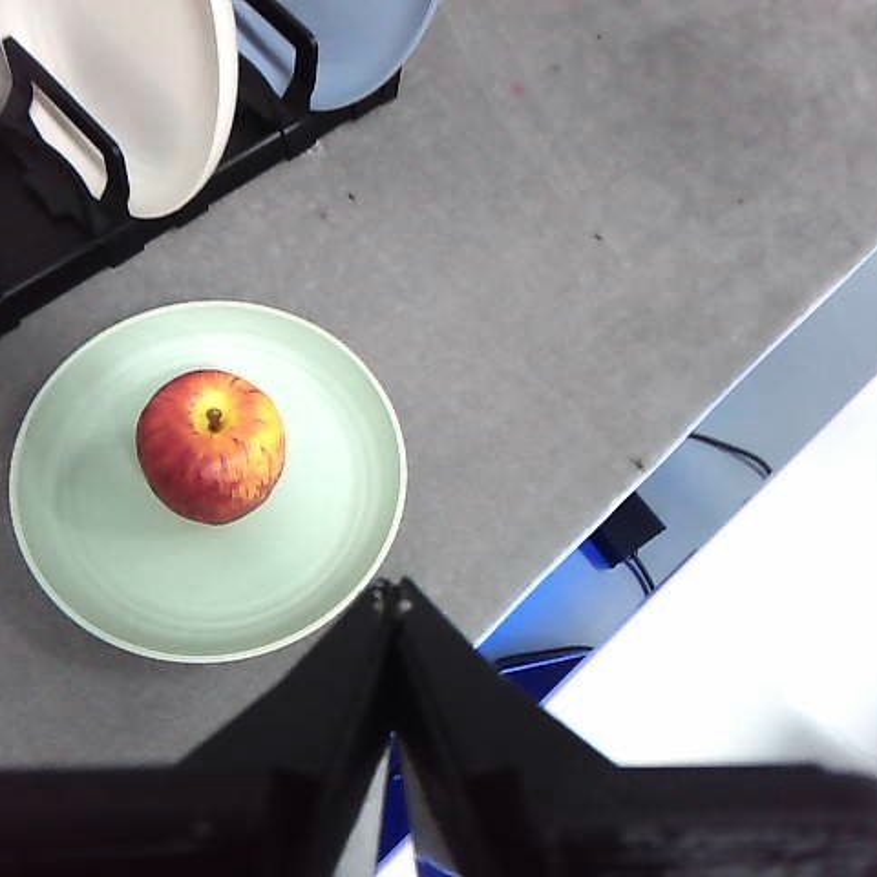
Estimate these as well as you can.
The real width of the green plate is roughly 20.0 centimeters.
The breadth of the apple is about 7.1 centimeters.
From where the picture was taken, the apple is about 39.4 centimeters away.
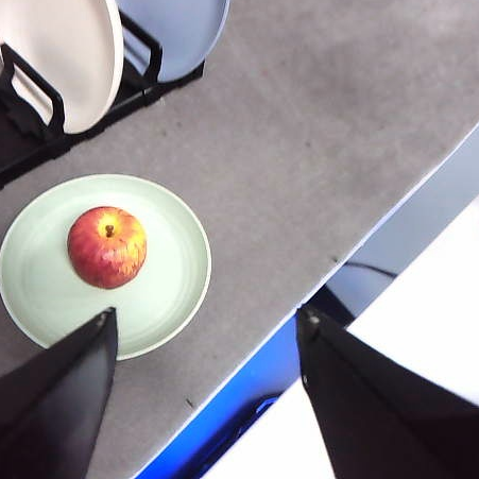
From where the picture was taken, the apple is about 43.4 centimeters away.
